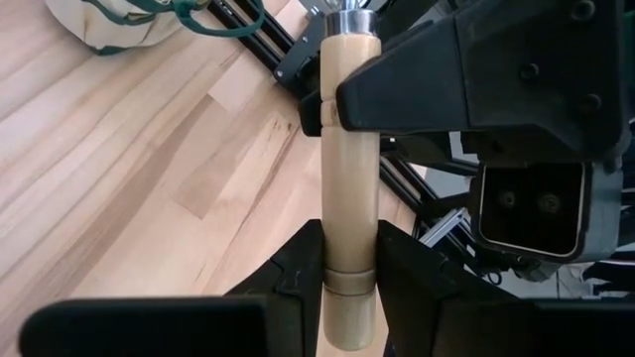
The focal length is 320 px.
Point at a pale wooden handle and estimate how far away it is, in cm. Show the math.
Location: (349, 149)
Edges: (322, 175), (378, 175)
Apparent size = 378 - 322 = 56 px
Real size: about 1.6 cm
Depth = focal length * real size / apparent size = 320 * 1.6 / 56 = 9.1 cm
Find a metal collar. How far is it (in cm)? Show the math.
Location: (346, 18)
Edges: (326, 23), (376, 22)
Apparent size = sqrt((376 - 326)^2 + (23 - 22)^2) = 50 px
Real size: about 1.3 cm
Depth = focal length * real size / apparent size = 320 * 1.3 / 50 = 8.3 cm
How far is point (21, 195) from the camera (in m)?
0.296
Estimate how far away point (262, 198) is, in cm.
46.3
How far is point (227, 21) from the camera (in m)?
0.487
